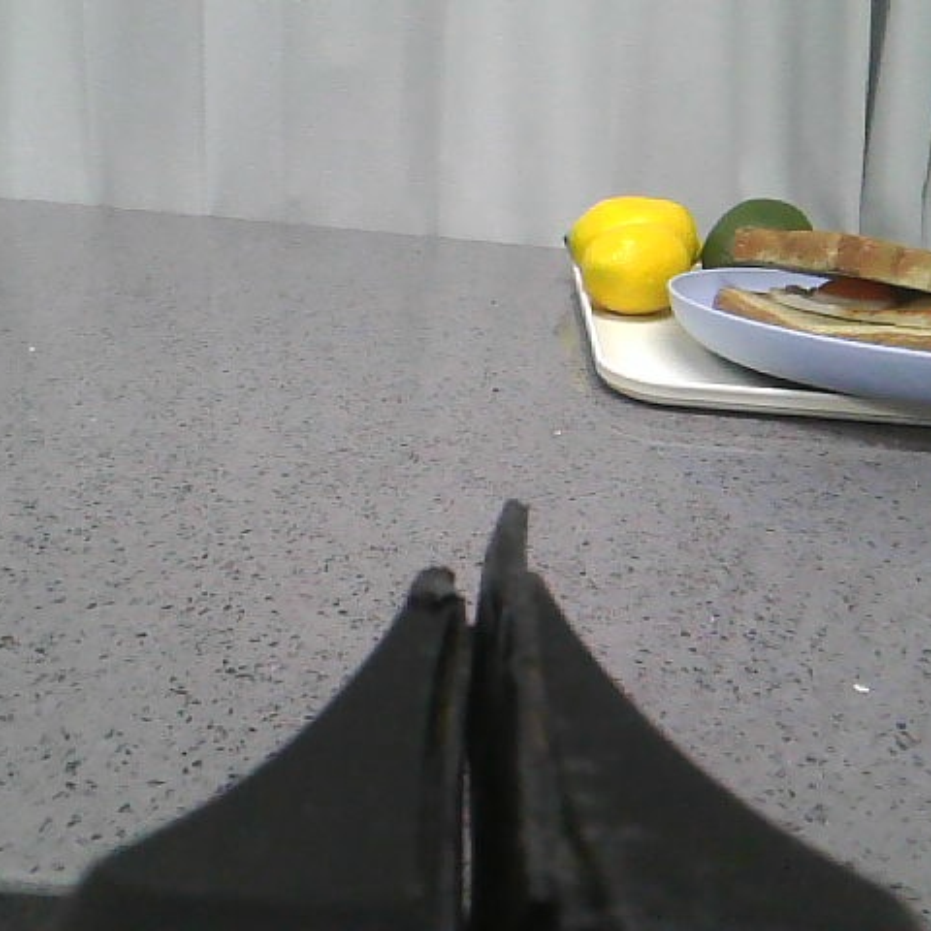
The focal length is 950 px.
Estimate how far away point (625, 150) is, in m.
0.76
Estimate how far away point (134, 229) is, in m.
0.71
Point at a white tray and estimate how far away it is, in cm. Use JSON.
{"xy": [648, 357], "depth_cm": 52.5}
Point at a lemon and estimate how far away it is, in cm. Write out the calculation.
Pixel: (631, 260)
Edge pixels: (582, 268), (687, 268)
Apparent span = 687 − 582 = 105 px
Real span ≈ 6.5 cm
Distance = focal length × real span / apparent span = 950 × 6.5 / 105 = 58.8 cm
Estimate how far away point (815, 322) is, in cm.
49.2
